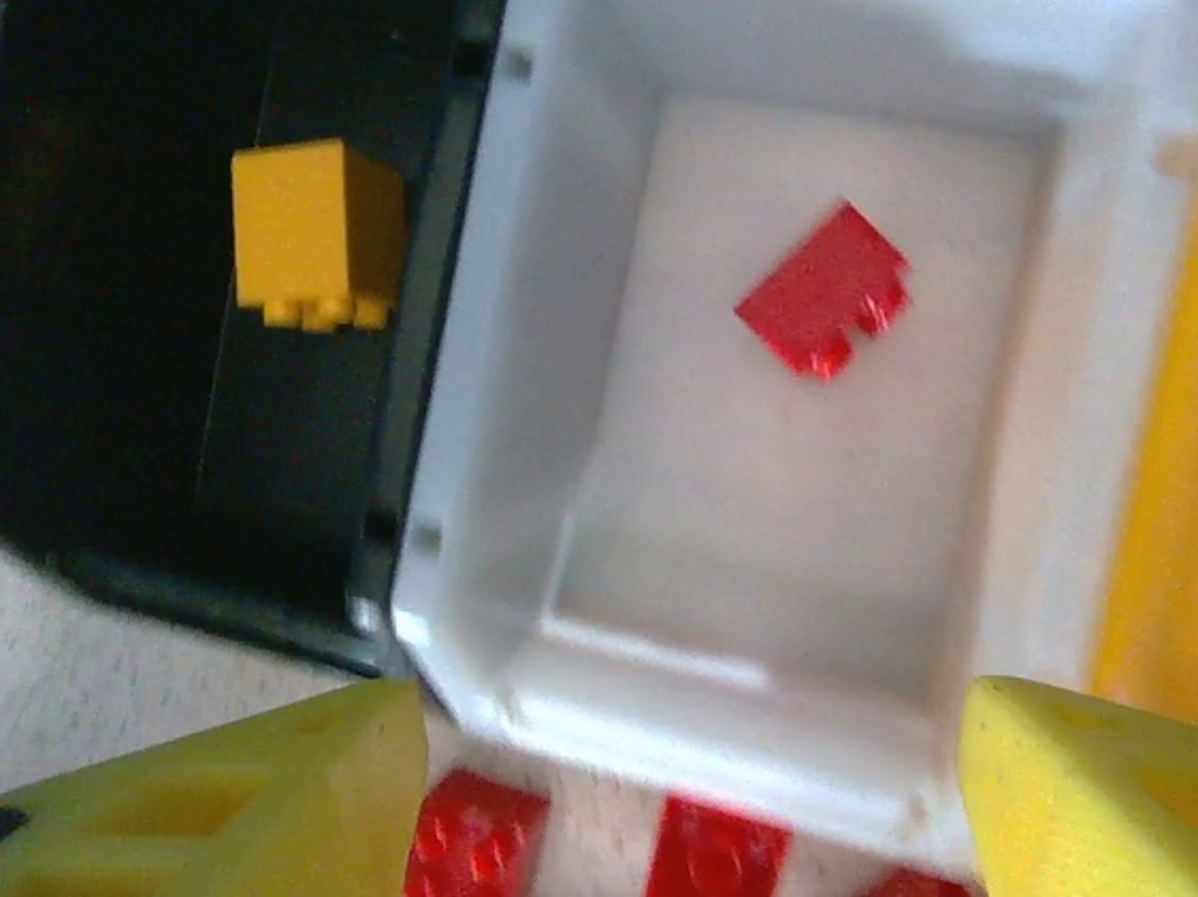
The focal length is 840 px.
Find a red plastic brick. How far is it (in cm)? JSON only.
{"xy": [823, 288], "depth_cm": 16.9}
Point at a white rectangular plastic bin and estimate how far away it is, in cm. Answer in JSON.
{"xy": [536, 254], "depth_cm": 16.2}
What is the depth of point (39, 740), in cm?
26.7
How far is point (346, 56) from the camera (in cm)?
24.0
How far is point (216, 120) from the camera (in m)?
0.230
